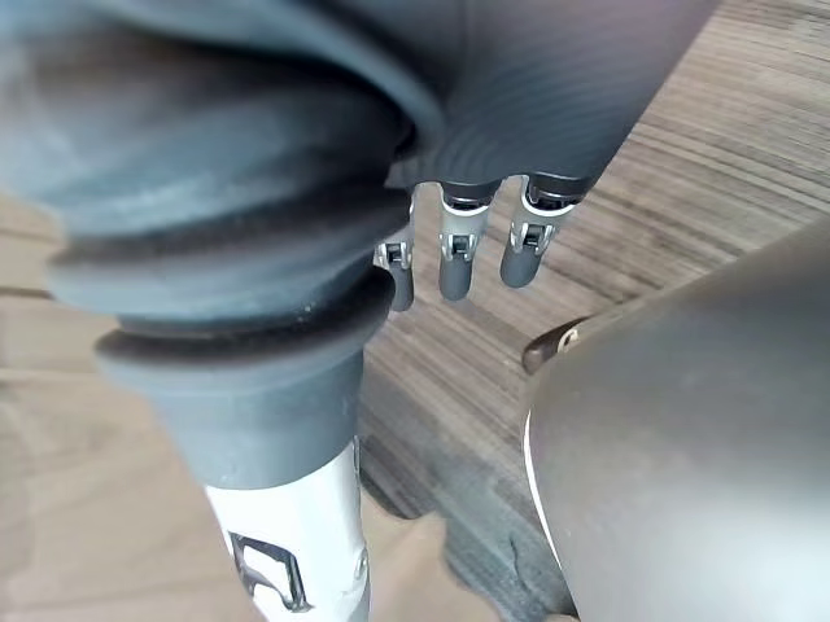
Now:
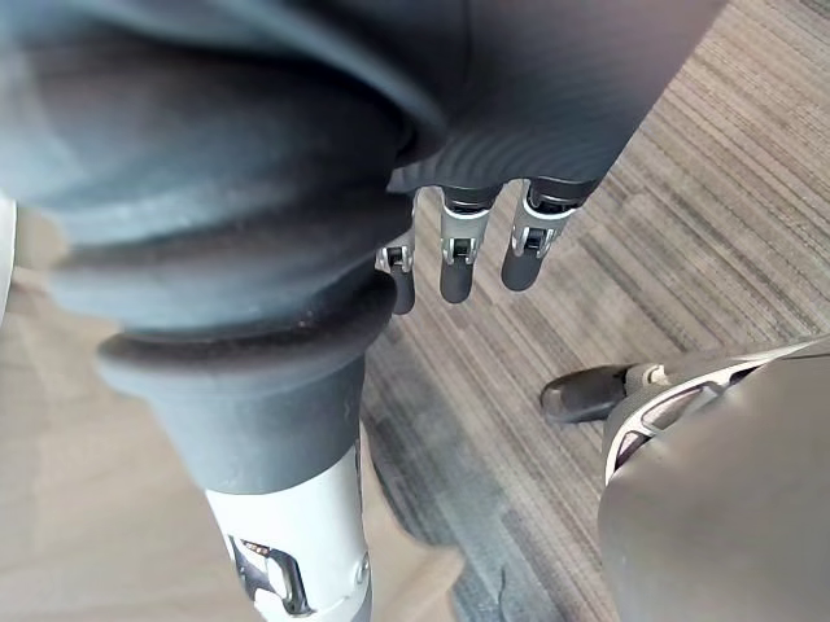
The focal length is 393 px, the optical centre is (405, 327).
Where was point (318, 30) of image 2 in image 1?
on the gripper
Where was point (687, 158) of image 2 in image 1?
hidden
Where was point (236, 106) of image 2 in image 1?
on the gripper
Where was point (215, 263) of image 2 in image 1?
on the gripper
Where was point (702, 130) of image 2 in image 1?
hidden
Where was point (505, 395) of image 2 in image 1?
[461, 377]
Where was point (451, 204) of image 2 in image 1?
on the gripper
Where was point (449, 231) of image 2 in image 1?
on the gripper
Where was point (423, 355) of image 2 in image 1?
[386, 368]
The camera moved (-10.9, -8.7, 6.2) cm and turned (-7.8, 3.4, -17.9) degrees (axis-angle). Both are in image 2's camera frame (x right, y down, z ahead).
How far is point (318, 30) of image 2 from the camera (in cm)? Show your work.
Match in image 1: it moves with the camera, so can't triangulate
Depth ≈ 4.2 cm
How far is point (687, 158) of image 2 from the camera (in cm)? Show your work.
Match in image 1: hidden, so can't triangulate
Depth ≈ 52.2 cm
